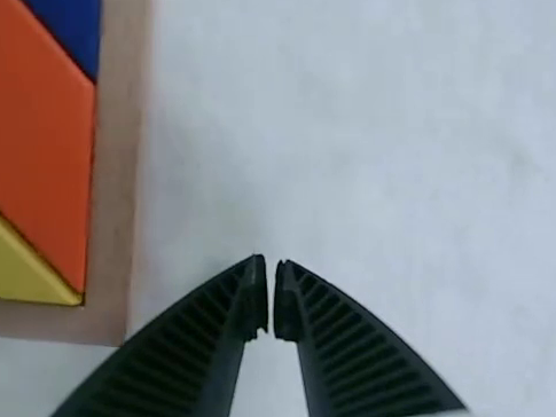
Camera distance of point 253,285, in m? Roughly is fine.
Looks like 0.12 metres.
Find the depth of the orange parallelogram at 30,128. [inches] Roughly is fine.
5 inches from the camera.
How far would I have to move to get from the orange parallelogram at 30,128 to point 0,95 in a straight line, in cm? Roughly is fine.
I get 1 centimetre.
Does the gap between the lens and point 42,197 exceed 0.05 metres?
yes
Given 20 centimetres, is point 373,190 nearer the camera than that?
yes
